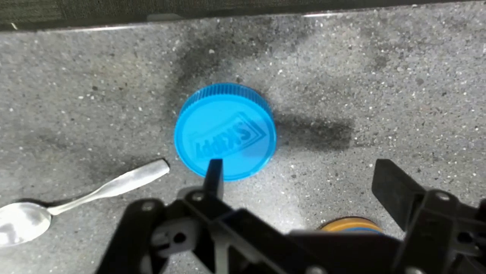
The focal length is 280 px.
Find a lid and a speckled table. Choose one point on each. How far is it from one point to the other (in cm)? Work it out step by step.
Lid: at (226, 133), depth ~ 18.9 cm
Speckled table: at (410, 95), depth ~ 20.4 cm
Offset across the image ~ 13.7 cm
Depth offset = 20.4 - 18.9 = 1.5 cm
Total distance = sqrt(offset across the image**2 + depth offset**2) = sqrt(13.7**2 + 1.5**2) = 13.8 cm
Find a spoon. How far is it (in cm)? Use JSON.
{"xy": [114, 188], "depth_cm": 22.2}
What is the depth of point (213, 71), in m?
0.19
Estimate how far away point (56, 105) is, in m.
0.20
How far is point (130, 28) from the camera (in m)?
0.17
